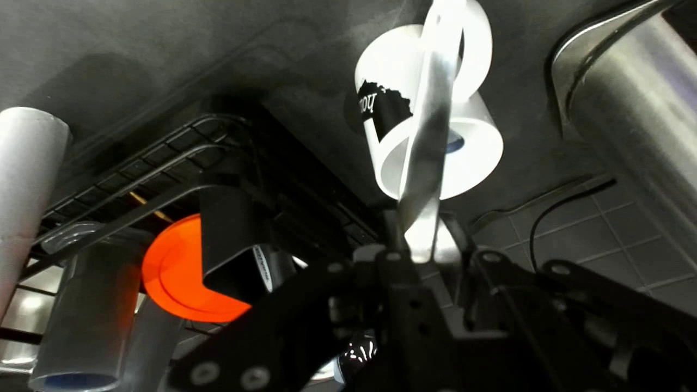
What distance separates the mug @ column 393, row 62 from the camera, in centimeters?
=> 26.9
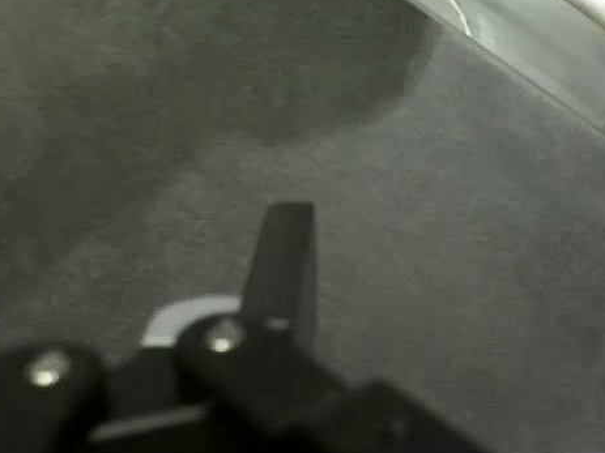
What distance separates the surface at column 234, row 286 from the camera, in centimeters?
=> 41.0
